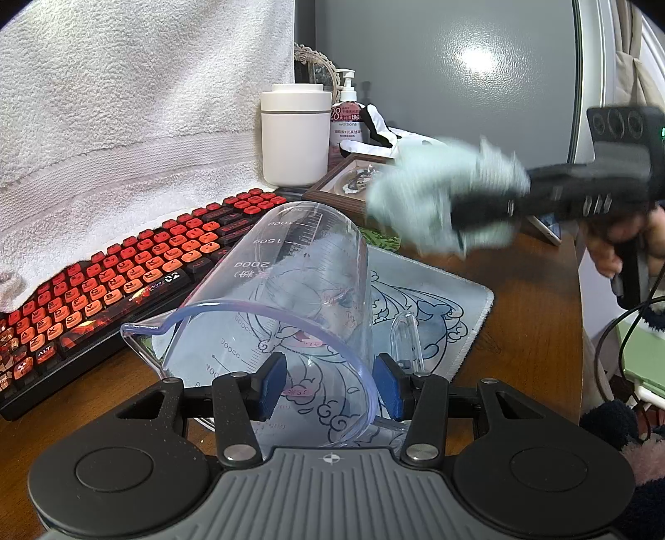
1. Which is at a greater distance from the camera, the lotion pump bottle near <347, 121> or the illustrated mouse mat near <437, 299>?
lotion pump bottle
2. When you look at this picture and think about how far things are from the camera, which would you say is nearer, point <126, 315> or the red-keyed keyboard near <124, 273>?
point <126, 315>
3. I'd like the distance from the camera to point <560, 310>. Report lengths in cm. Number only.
22.0
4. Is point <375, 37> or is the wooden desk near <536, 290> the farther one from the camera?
point <375, 37>
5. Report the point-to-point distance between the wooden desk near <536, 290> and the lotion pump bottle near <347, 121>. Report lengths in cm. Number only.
36.4
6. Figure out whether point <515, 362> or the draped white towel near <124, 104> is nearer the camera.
point <515, 362>
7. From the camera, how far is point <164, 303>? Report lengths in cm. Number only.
20.4
